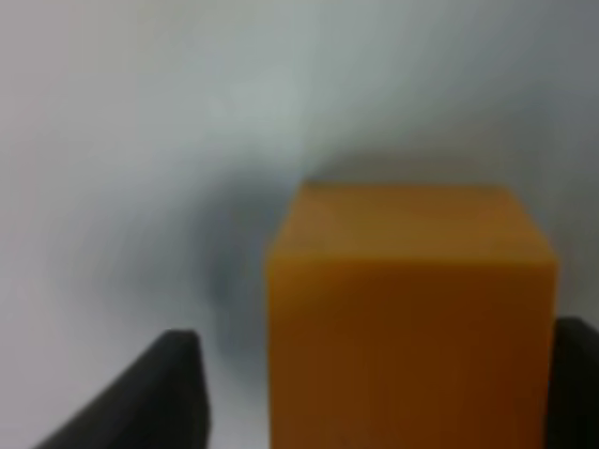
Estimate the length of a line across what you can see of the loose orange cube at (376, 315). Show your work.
Physical span ≈ 4.2 cm
Endpoints: (269, 315), (553, 315)
Apparent span = 553 - 269 = 284 px
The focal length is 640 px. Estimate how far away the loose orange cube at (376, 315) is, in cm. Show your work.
Distance = focal length · physical span / apparent span = 640 · 4.2 / 284 = 9.5 cm
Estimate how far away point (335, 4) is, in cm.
12.7
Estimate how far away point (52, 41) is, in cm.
13.1
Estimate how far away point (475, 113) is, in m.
0.131
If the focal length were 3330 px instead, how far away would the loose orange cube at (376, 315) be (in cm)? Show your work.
Distance = focal length · physical span / apparent span = 3330 · 4.2 / 284 = 49.2 cm
